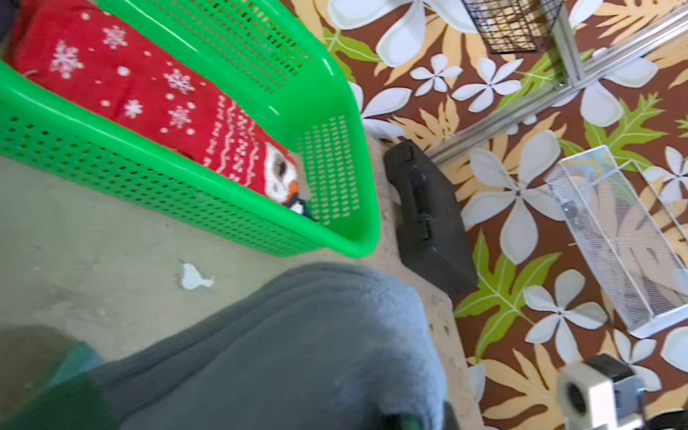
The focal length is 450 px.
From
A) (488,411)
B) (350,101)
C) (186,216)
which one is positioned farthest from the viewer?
(488,411)

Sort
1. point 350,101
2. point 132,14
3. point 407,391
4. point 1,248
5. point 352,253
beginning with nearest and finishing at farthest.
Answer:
point 407,391 < point 1,248 < point 352,253 < point 132,14 < point 350,101

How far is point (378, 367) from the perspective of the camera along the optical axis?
3.50 inches

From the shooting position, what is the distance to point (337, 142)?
540mm

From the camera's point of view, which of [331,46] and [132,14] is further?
[331,46]

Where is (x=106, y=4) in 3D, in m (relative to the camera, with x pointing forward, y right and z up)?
(0.428, -0.206, 0.178)

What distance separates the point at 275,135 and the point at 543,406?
61.0 cm

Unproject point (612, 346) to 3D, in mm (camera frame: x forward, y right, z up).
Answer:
(691, 447, -206)

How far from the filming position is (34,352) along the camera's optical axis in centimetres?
29.2

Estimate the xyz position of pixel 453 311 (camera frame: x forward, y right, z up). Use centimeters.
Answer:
(89.2, 22.5, -18.2)

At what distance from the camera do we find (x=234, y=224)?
395 mm

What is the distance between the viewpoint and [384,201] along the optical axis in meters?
0.762

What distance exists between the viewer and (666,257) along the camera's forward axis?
0.662 meters

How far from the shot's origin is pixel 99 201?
35.6 cm

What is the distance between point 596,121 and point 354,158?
0.567 m

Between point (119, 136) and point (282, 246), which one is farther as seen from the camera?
point (282, 246)

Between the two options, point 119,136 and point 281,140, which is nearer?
point 119,136

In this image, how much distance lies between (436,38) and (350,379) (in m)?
0.698

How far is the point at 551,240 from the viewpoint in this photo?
31.42 inches

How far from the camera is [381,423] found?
0.290ft

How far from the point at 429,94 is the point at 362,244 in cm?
47.2

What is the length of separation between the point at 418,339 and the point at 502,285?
806 mm

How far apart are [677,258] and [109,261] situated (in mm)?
765
